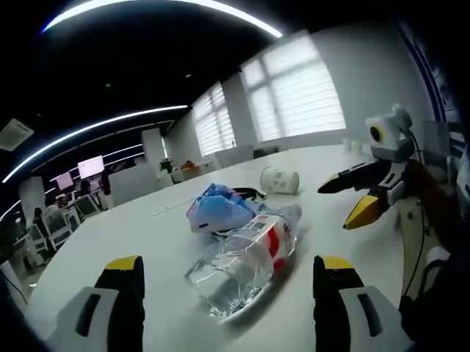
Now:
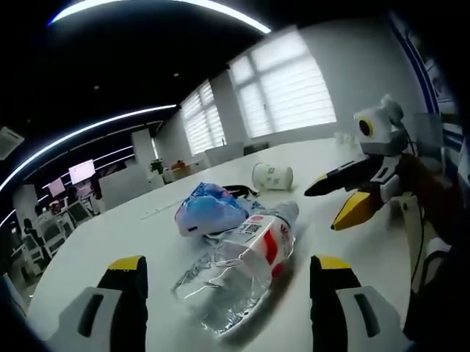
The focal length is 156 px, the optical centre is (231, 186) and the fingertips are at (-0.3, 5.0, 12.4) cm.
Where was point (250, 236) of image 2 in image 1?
[256, 232]
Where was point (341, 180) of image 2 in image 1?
[349, 183]
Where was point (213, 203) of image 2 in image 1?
[223, 203]
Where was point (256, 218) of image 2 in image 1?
[262, 217]
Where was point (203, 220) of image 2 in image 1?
[213, 218]
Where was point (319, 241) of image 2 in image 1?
[320, 242]
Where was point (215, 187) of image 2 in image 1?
[225, 188]
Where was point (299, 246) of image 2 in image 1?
[300, 245]
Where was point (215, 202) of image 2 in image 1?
[225, 201]
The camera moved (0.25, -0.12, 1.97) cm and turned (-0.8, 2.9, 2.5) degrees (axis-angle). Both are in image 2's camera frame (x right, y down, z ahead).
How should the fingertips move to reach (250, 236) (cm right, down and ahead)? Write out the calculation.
Match in image 1: (256, 232)
Lens distortion: small
With the camera's turn undone = (256, 232) rotated by (0.8, -2.9, -2.5) degrees = (250, 228)
Disparity in y = 228 - 236 = -8 px, too small to triangulate
Depth by eye ~ 12.6 cm
Right of the camera ~ 1.6 cm
Down from the camera ~ 4.2 cm
Offset = (right, down, depth) - fingertips = (1.6, 4.2, 12.6) - (-0.3, 5.0, 12.4) = (1.9, -0.8, 0.2) cm
Would the fingertips close on that exact spot? yes
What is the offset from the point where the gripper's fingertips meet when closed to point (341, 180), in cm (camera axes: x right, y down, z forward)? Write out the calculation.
Match in image 1: (349, 183)
Lens distortion: too large to triangulate
Depth by eye ~ 20.0 cm
Right of the camera ~ 17.3 cm
Down from the camera ~ -0.9 cm
Offset = (right, down, depth) - fingertips = (17.3, -0.9, 20.0) - (-0.3, 5.0, 12.4) = (17.6, -5.9, 7.6) cm
Would the fingertips close on that exact spot? no
